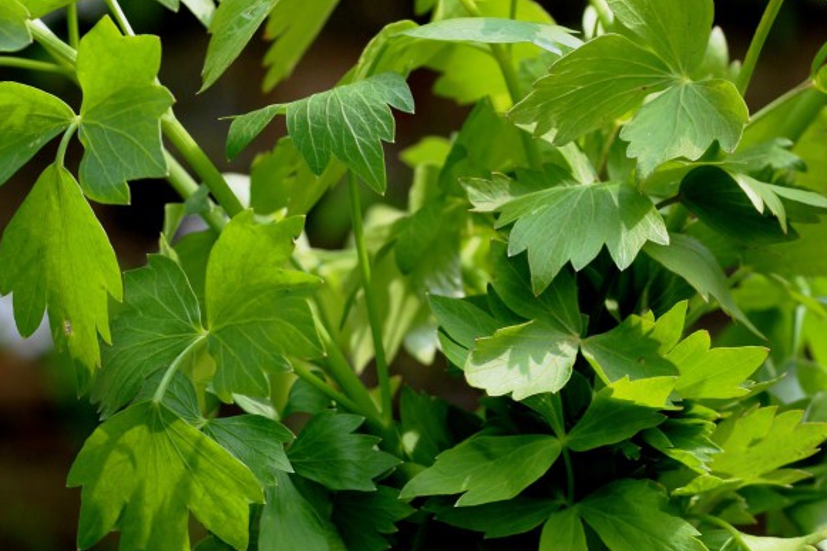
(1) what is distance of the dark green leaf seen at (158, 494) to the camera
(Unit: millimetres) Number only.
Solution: 633
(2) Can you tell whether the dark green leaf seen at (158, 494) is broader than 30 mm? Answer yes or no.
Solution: Yes.
